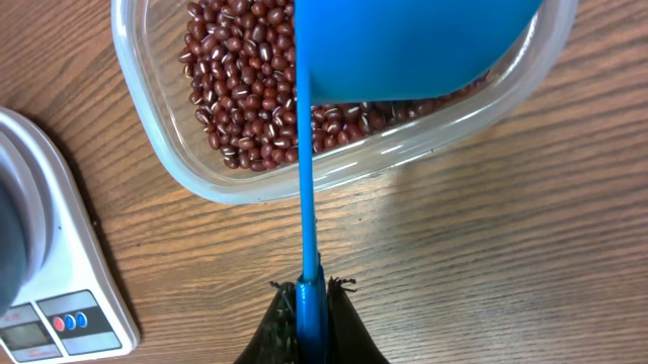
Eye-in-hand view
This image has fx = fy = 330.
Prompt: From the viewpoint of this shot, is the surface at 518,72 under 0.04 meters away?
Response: no

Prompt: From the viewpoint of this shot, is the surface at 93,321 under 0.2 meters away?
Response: no

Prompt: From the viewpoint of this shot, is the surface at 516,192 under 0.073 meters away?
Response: no

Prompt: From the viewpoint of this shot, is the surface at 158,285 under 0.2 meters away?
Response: no

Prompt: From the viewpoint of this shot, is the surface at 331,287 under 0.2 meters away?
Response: yes

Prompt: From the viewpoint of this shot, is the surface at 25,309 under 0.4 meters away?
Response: yes

